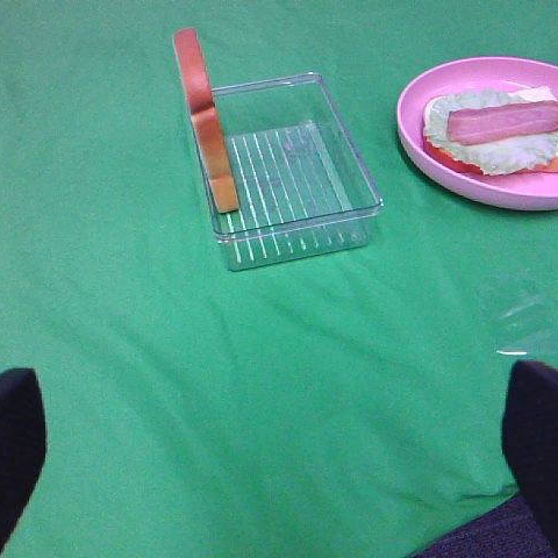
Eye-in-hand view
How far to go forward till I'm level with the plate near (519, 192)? 35.0 cm
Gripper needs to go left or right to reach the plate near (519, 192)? right
